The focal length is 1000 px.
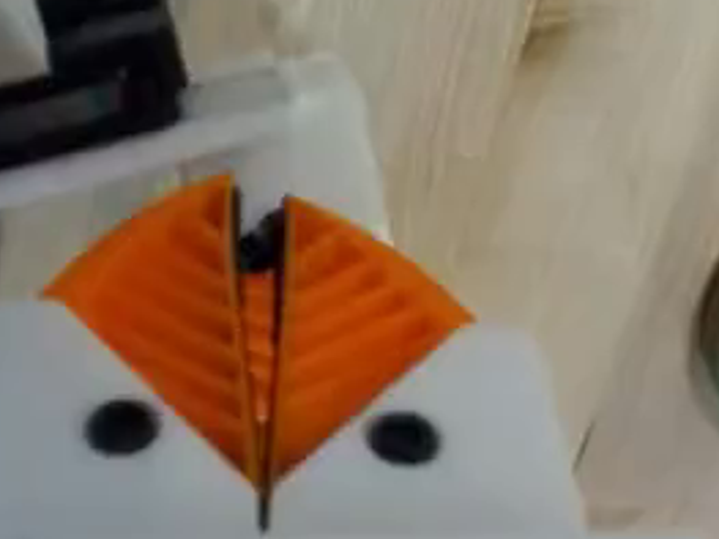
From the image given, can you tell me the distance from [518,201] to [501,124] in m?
0.036

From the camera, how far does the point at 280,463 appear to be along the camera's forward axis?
0.094 meters

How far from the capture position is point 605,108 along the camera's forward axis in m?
0.432

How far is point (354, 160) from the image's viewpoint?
201 millimetres

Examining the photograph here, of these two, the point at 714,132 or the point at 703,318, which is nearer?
the point at 714,132

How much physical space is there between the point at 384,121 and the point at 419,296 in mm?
298

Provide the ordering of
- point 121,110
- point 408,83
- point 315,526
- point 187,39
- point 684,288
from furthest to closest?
point 684,288, point 408,83, point 187,39, point 121,110, point 315,526

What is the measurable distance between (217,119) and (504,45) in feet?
0.777

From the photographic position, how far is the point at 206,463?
0.090 metres

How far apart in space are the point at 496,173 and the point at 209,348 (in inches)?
13.24

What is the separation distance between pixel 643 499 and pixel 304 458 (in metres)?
0.469

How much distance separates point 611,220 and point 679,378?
96mm

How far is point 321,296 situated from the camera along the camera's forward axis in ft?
0.378

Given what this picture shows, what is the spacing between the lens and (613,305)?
0.476 m

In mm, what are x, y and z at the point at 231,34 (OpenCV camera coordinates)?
(-49, -90, 374)

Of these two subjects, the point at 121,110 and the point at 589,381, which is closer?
the point at 121,110

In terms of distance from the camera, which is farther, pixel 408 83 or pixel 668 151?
pixel 668 151

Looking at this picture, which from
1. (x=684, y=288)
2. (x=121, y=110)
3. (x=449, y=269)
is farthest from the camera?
(x=684, y=288)

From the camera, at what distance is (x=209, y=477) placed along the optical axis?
0.089 metres

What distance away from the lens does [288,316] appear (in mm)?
112

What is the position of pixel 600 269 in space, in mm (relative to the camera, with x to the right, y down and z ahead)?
(106, -1, 466)

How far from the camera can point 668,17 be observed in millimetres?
422

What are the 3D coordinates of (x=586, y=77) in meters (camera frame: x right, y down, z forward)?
(0.093, -0.080, 0.424)
